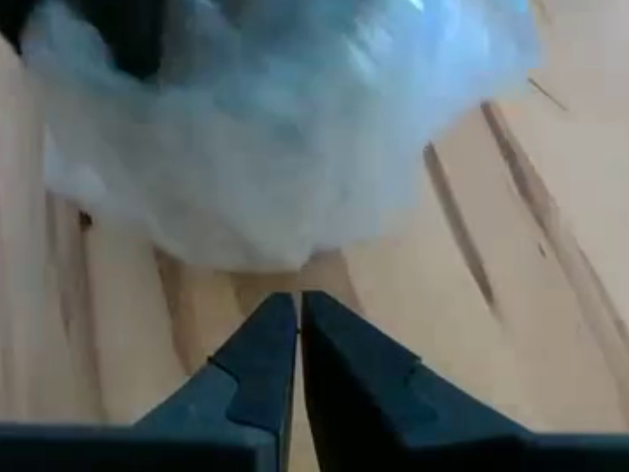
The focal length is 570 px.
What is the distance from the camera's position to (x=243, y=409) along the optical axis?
0.202 ft

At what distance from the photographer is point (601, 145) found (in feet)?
0.828

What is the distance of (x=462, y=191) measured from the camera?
9.42 inches

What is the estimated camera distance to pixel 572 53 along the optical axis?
10.79 inches

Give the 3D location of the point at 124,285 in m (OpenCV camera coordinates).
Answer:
(-0.073, 0.019, 0.211)

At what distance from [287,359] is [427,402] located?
0.76 inches

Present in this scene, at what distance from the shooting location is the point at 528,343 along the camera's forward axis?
0.214 meters

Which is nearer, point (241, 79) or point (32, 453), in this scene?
point (32, 453)

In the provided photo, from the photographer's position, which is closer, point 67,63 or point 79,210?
point 67,63

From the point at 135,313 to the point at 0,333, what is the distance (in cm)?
5.1

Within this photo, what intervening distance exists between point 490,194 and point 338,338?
0.173 metres

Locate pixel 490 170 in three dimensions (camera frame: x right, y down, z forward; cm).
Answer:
(7.2, -2.7, 24.4)

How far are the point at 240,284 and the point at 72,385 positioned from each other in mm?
71

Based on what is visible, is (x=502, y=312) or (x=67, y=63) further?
(x=502, y=312)

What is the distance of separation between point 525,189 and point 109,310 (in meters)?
0.172

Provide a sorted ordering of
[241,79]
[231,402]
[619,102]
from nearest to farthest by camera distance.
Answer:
[231,402] < [241,79] < [619,102]

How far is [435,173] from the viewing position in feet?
0.794

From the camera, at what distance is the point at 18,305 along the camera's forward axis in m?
0.205

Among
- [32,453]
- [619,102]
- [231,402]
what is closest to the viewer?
[32,453]

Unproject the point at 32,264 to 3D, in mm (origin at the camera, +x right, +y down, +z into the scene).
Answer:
(-112, 12, 213)

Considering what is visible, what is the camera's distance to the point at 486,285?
222 mm

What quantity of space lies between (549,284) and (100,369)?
0.169 meters

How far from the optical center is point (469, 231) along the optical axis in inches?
9.11
